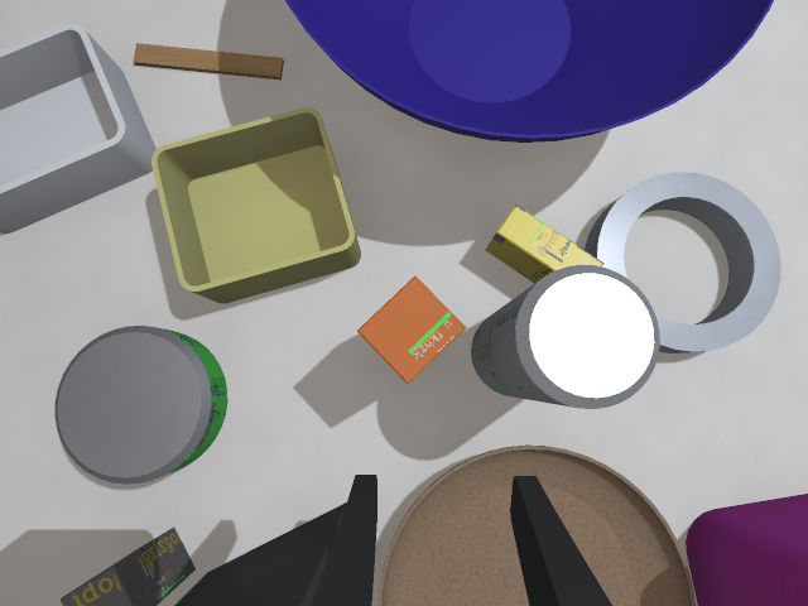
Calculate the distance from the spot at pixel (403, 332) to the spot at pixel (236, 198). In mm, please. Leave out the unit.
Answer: 170
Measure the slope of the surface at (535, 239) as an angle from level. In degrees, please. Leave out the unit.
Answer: 0
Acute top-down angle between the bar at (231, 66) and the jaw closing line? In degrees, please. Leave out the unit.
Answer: 6
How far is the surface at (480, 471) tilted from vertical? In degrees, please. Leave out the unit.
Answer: 59
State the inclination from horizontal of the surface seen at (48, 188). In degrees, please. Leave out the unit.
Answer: 90
